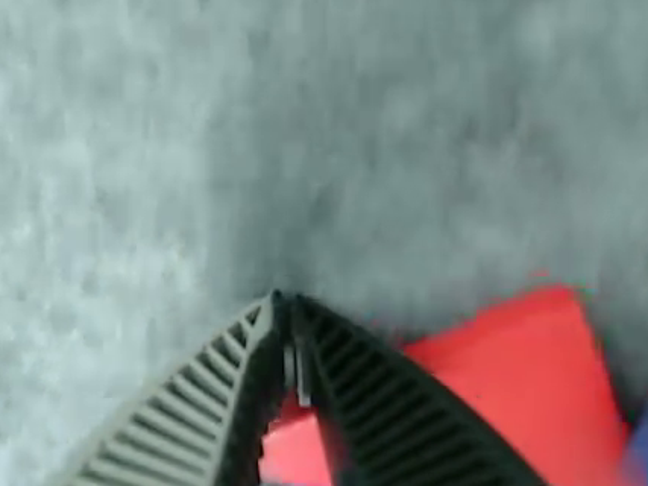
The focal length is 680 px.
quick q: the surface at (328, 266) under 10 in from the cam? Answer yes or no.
yes
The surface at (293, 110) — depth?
4.1 in
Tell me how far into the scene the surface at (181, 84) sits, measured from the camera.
4.0 in
